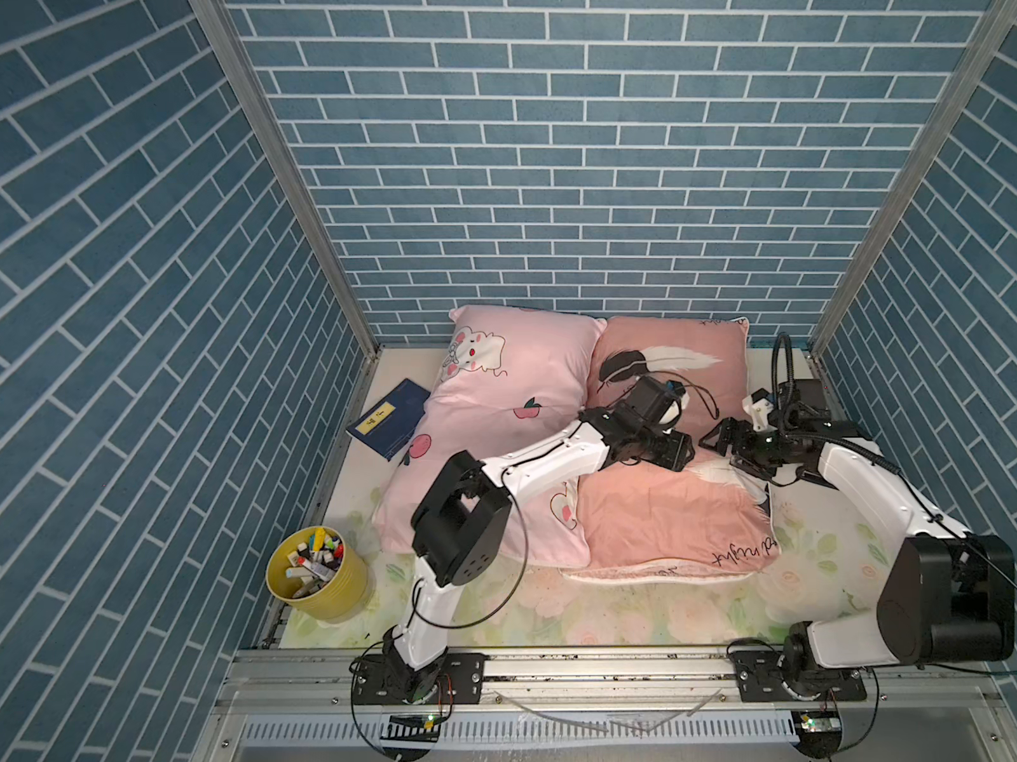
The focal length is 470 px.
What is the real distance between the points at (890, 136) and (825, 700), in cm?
98.5
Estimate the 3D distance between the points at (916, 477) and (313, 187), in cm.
132.4
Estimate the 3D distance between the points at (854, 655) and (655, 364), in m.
0.664
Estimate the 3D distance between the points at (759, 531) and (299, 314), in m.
1.000
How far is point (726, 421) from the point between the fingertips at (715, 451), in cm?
9.9
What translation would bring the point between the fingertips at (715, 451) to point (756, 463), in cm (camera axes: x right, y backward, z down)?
4.0, 9.6, 0.6
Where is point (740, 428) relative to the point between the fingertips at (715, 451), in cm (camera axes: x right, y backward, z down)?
1.4, 9.7, -5.3
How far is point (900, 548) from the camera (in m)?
0.453
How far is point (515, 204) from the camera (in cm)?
97.2
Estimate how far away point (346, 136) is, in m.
0.860
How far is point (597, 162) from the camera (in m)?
0.906
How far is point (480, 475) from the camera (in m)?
0.534
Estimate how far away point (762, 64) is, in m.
0.775
